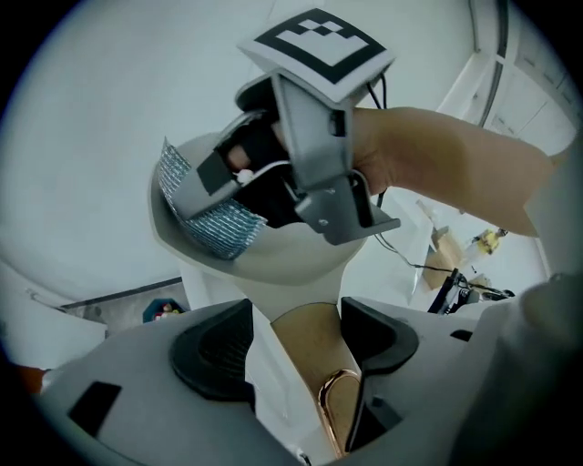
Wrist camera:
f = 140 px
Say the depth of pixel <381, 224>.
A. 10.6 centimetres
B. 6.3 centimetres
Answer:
A. 10.6 centimetres
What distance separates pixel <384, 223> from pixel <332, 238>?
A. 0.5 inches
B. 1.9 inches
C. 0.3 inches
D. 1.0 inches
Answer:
B. 1.9 inches
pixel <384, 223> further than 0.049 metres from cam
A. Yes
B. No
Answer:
A. Yes
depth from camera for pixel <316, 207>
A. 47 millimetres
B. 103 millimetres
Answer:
B. 103 millimetres
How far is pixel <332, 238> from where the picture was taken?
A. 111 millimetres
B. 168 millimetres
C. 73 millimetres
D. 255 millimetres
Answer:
A. 111 millimetres
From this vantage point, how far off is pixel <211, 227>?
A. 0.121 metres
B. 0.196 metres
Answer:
A. 0.121 metres
